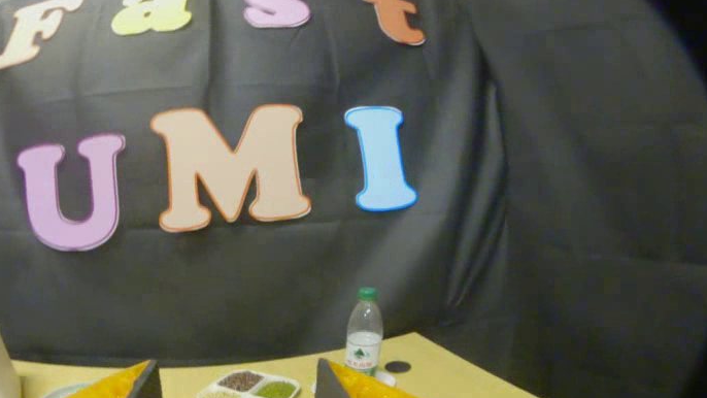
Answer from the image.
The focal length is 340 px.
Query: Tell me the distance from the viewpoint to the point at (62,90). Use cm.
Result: roughly 58.0 centimeters
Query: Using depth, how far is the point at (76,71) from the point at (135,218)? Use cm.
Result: roughly 49.7 centimeters
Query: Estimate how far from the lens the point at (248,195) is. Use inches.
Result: roughly 29.1 inches
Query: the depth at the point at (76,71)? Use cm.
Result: roughly 59.8 centimeters
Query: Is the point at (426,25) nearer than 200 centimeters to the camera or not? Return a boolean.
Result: true
